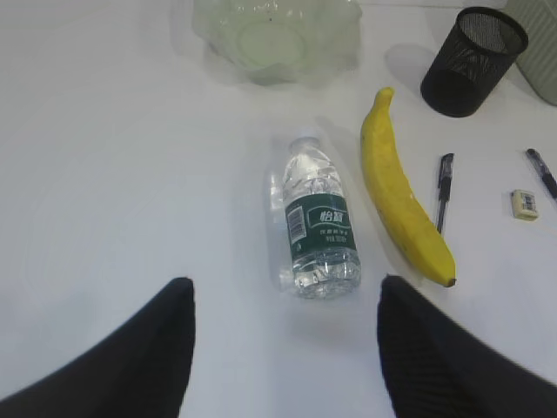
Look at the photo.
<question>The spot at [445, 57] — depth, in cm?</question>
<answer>Looks like 50.5 cm.</answer>
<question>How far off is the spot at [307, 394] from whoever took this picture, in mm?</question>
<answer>354 mm, roughly.</answer>
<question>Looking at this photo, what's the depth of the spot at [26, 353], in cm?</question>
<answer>34.4 cm.</answer>
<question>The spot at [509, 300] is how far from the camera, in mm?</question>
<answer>Close to 422 mm.</answer>
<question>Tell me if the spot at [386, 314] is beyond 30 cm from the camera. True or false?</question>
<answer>False</answer>
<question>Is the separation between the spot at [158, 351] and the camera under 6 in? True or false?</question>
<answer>True</answer>
